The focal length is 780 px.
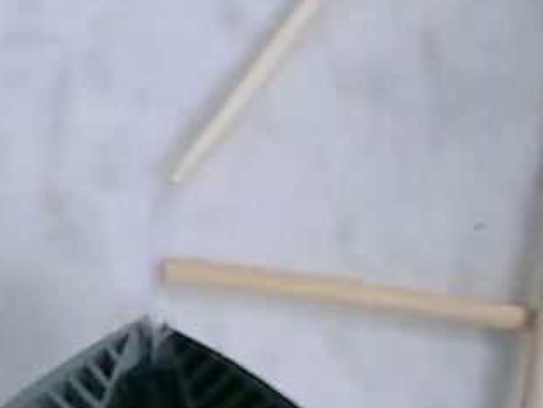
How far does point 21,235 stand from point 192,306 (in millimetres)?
38

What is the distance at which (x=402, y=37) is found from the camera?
15.9 centimetres

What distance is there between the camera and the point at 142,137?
15.7 centimetres

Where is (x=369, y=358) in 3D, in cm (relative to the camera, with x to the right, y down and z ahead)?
(1.8, 2.9, 15.4)

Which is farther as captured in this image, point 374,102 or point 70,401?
point 374,102

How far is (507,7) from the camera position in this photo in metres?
0.159

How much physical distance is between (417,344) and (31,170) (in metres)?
0.083

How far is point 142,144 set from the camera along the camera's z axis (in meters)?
0.157

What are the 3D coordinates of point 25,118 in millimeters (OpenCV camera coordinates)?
(-51, -18, 158)

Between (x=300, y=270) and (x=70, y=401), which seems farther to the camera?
(x=300, y=270)

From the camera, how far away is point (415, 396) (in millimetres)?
154

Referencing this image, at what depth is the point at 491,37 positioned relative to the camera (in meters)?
0.159

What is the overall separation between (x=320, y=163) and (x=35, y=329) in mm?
66

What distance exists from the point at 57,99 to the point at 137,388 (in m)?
0.066

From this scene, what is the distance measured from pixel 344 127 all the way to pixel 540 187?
3.8cm

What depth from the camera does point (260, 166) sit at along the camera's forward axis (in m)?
0.157

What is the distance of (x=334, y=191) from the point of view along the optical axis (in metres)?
0.156

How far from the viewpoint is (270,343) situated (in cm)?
15.5

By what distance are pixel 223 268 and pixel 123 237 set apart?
0.070 ft

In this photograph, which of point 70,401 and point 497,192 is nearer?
point 70,401

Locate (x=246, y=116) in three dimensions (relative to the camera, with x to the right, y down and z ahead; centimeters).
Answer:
(-0.5, -1.8, 15.8)
